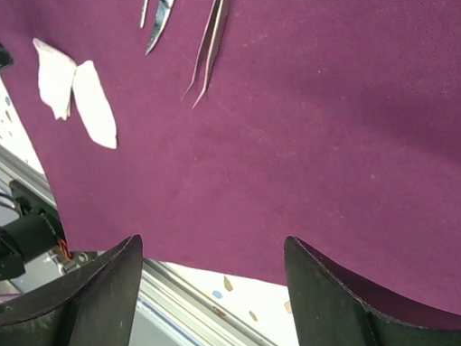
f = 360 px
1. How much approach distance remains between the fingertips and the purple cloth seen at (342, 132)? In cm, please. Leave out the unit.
8.0
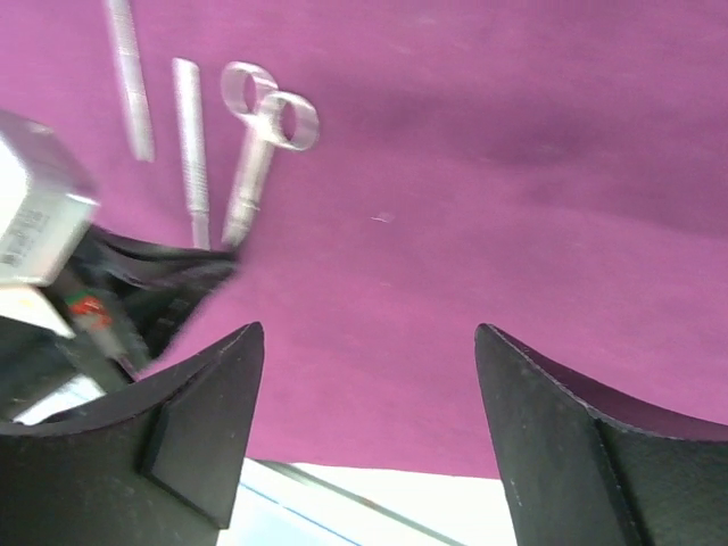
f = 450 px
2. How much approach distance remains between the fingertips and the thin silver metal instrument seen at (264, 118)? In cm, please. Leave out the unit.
12.7
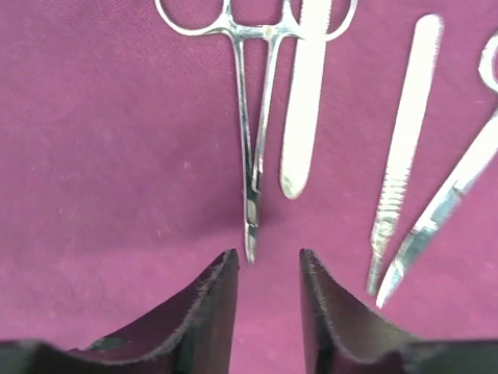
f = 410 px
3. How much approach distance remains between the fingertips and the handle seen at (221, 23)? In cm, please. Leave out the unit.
4.8
